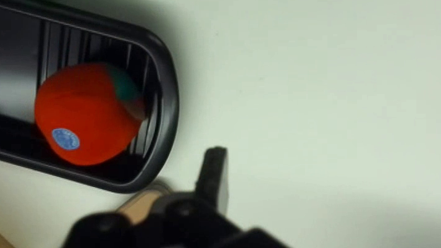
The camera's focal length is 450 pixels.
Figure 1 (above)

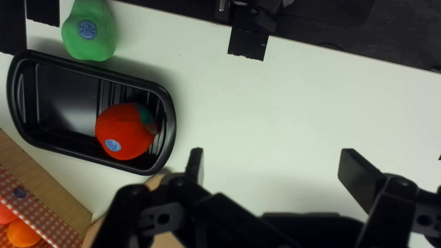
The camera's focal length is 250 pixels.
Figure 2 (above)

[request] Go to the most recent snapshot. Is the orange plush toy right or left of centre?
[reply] Left
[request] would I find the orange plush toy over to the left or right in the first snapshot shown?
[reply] Left
